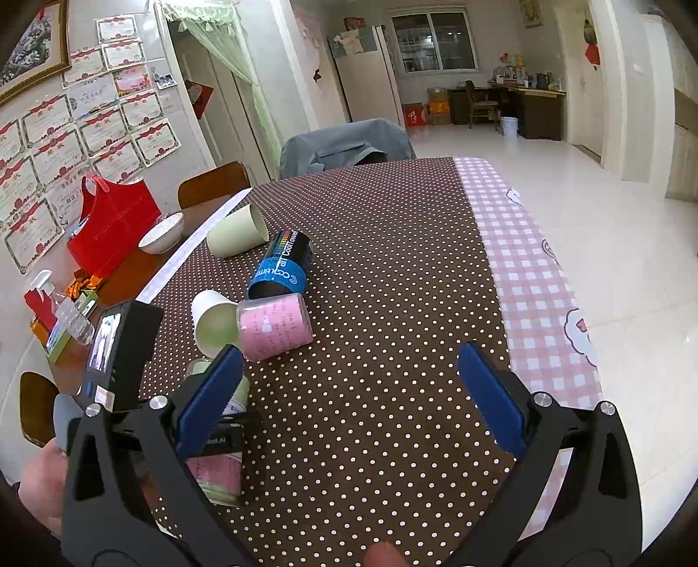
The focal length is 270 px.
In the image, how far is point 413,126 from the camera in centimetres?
397.7

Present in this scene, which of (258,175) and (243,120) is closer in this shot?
(243,120)

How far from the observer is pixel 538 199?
5.209 ft

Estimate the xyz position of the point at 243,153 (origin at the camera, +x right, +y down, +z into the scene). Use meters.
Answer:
(-0.987, -1.068, 2.189)

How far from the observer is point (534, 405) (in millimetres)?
62

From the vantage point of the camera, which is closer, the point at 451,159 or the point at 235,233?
the point at 235,233

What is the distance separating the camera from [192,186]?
3.371ft

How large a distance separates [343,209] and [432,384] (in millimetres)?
377

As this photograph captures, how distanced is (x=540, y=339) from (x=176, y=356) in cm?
44.8

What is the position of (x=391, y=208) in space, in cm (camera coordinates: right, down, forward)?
(7.4, -10.9, 47.1)

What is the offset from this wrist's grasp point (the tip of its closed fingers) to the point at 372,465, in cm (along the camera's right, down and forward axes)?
(1.6, 11.9, 4.2)

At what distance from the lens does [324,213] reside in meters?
0.51

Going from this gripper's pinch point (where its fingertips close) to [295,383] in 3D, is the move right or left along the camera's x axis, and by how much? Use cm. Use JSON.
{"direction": "left", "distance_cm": 5.7}

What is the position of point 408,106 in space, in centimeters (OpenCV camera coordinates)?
(97.8, -276.9, 391.2)

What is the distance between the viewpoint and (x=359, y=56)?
2748 millimetres

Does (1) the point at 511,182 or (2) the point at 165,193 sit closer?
(2) the point at 165,193

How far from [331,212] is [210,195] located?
0.77 m

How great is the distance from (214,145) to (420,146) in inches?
92.61

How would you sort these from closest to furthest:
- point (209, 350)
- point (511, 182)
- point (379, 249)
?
point (209, 350)
point (379, 249)
point (511, 182)

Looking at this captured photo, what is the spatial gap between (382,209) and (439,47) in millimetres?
4797

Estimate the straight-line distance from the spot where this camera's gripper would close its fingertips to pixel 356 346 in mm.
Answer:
145

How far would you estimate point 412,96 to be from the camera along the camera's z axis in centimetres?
394.5

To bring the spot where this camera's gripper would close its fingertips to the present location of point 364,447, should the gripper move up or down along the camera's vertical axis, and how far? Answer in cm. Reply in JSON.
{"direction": "down", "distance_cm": 10.9}

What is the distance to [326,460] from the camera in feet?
0.59

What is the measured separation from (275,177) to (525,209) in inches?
93.81

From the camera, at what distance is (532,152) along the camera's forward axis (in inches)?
90.84

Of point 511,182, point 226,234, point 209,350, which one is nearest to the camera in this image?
point 209,350
